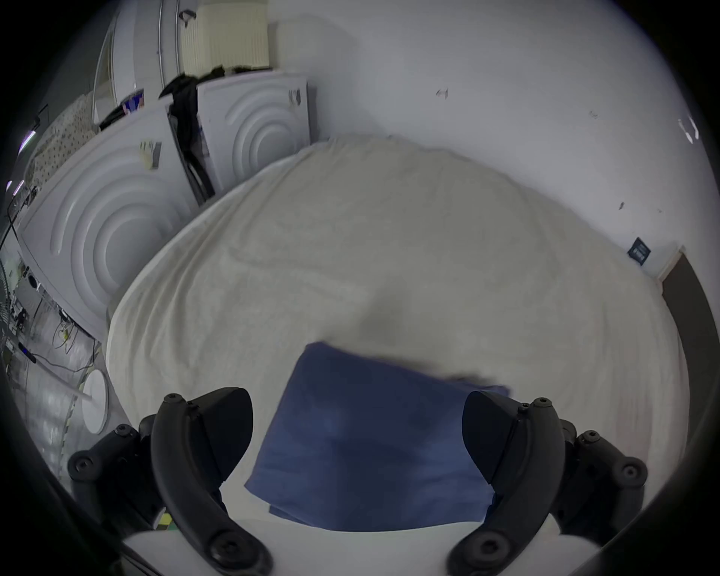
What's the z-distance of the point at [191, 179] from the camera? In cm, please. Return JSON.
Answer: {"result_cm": 48.5}
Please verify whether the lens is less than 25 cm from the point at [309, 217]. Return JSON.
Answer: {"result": false}
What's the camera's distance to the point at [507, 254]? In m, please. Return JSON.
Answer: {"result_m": 0.342}
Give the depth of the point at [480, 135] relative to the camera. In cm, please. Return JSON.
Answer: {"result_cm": 64.9}
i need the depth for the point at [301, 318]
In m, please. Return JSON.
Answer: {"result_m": 0.256}
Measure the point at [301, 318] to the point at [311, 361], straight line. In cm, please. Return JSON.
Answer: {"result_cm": 7.4}
